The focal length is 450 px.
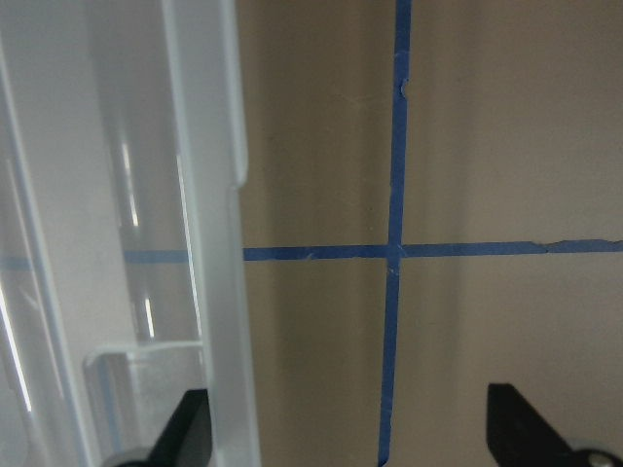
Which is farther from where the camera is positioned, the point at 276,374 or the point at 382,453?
the point at 382,453

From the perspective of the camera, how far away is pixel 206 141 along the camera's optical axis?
303 millimetres

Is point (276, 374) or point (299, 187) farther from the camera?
point (276, 374)

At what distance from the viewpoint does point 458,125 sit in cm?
30.7

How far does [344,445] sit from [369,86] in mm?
292

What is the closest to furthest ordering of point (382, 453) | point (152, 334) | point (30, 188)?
point (30, 188) < point (152, 334) < point (382, 453)

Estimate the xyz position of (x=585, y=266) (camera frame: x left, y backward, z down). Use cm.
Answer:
(-20.4, -34.2, 2.7)

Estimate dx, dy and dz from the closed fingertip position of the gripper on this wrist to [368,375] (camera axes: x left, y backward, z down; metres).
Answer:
(-0.030, -0.204, 0.057)

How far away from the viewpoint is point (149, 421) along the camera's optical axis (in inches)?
14.52

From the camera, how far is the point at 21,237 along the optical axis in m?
0.318

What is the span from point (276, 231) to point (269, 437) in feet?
0.599

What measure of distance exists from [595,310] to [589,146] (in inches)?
5.19

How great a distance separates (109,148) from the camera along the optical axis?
30.2 cm

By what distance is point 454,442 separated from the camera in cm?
38.8

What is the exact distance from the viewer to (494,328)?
355mm

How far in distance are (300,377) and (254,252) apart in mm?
112

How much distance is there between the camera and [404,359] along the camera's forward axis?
361mm

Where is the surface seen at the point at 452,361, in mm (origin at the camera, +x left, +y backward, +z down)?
(-109, -363, 106)

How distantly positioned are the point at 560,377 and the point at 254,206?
287 millimetres

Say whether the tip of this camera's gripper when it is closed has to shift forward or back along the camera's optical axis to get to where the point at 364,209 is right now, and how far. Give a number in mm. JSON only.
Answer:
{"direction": "forward", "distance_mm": 162}

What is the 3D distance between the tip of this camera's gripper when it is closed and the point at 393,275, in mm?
186

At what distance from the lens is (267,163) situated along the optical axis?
0.310m

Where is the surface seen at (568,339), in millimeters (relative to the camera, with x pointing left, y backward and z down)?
(-202, -361, 87)

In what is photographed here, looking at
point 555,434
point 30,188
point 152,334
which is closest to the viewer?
point 555,434

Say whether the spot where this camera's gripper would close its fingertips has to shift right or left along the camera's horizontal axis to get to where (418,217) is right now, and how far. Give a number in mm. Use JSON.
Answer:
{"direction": "right", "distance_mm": 62}

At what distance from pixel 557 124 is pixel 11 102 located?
36.4 centimetres

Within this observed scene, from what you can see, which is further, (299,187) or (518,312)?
(518,312)
